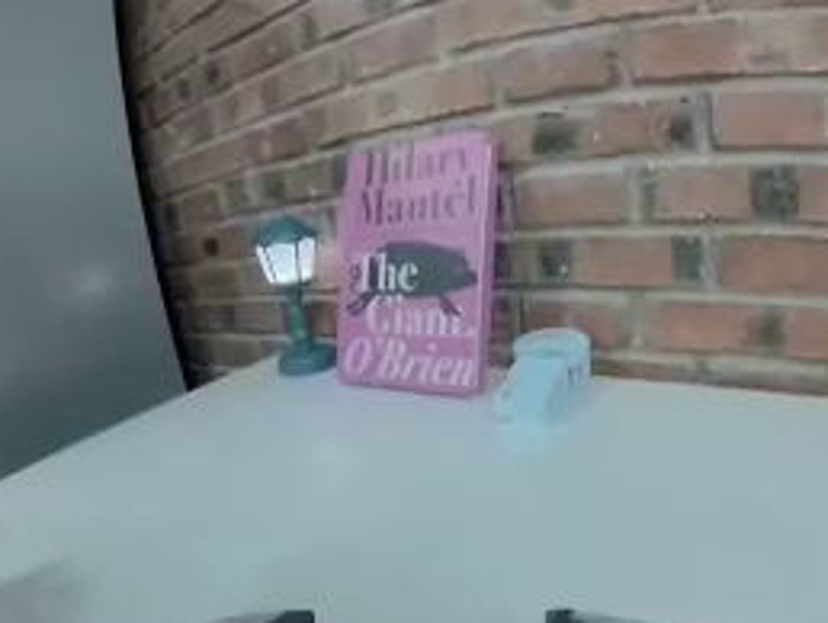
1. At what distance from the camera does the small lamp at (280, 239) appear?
Approx. 20.0 in.
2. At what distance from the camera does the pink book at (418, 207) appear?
Approx. 17.4 in.
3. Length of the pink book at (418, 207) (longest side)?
Approx. 9.4 in.
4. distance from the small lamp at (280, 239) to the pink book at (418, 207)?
Approx. 6.5 in.
